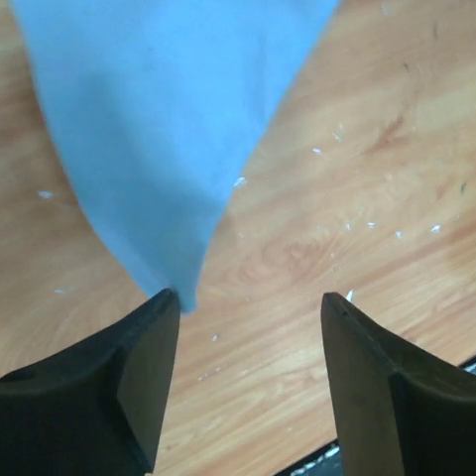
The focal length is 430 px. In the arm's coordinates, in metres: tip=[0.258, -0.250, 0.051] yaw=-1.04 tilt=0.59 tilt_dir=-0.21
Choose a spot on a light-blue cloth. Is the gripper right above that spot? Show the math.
Light-blue cloth: pixel (165, 73)
Going straight down, the gripper lands at: (212, 246)
Offset right in the image ≈ -0.017 m
Offset up in the image ≈ 0.070 m
Image right, in the arm's axes = (cos(yaw), sin(yaw)) = (cos(-1.04), sin(-1.04)) = (0.506, -0.862)
Image up, in the arm's axes = (-sin(yaw), cos(yaw)) = (0.862, 0.506)
Move = offset right × image right + offset up × image up = -0.017 × (0.506, -0.862) + 0.070 × (0.862, 0.506) = (0.052, 0.050) m
New position = tip + move = (0.258, -0.250) + (0.052, 0.050) = (0.310, -0.200) m
Length of the move = √(0.052² + 0.050²) = 0.072 m
Lined up (within 0.02 m)? 0.072 ≥ 0.02, so no
